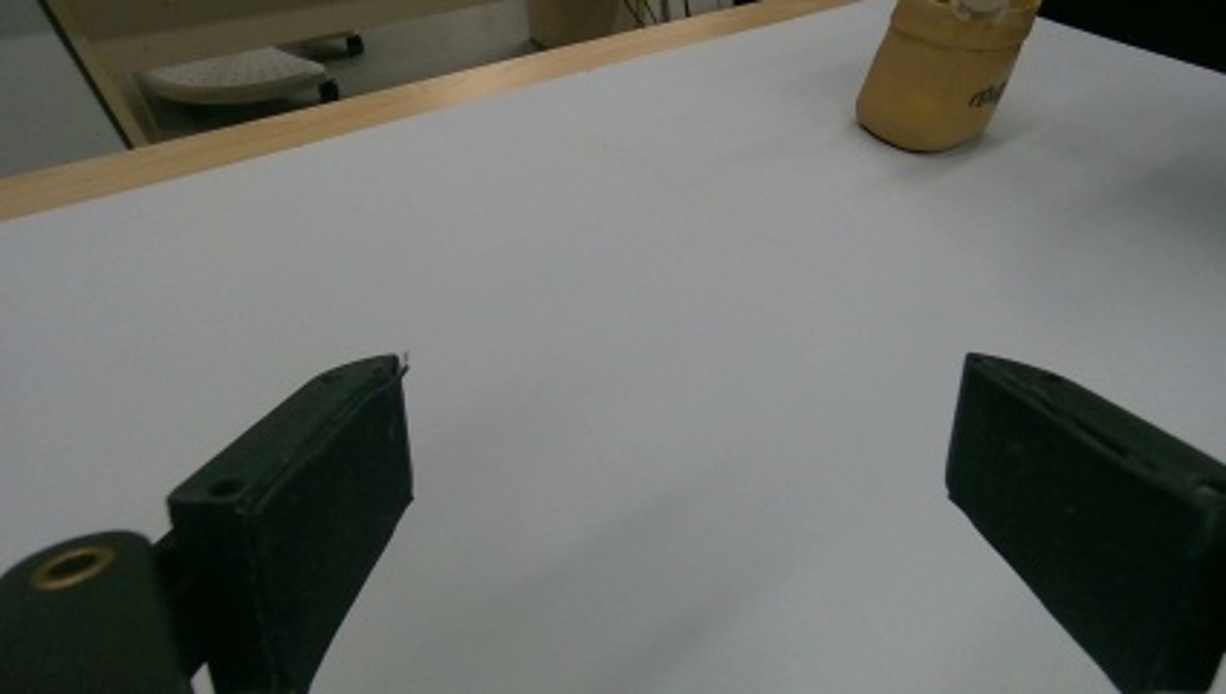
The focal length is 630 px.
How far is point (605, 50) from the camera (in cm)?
51.7
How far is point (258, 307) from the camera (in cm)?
26.8
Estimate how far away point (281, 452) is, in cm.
6.9
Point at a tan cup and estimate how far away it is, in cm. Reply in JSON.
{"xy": [946, 53], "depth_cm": 33.2}
